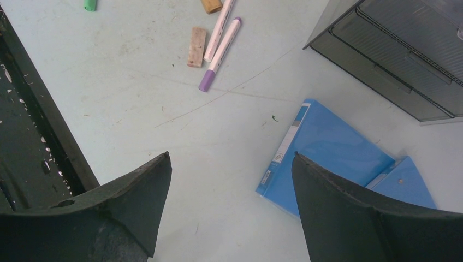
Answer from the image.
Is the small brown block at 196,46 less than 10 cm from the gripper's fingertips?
No
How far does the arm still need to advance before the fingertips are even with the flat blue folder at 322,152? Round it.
11 cm
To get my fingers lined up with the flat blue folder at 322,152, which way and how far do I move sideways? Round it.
Right by 13 cm
